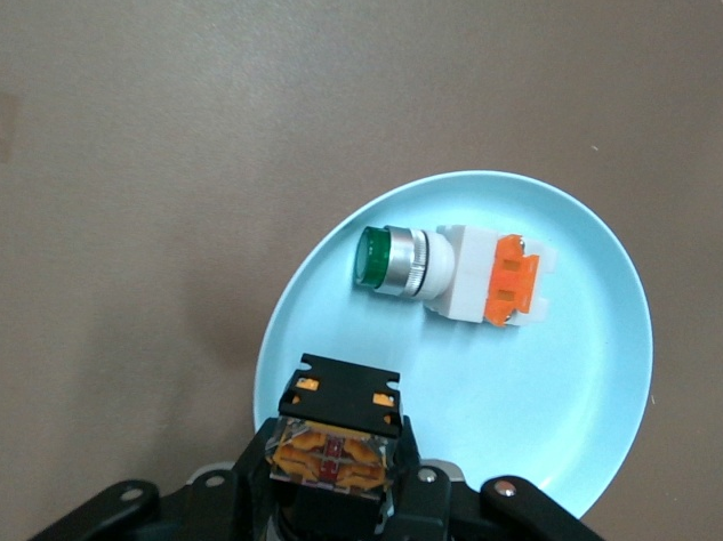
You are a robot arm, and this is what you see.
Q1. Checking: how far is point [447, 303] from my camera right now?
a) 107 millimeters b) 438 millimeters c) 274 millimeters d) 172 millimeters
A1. d) 172 millimeters

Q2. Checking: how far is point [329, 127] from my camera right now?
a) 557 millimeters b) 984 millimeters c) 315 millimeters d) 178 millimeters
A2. d) 178 millimeters

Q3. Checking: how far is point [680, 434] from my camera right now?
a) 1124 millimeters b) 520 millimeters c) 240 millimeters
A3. c) 240 millimeters

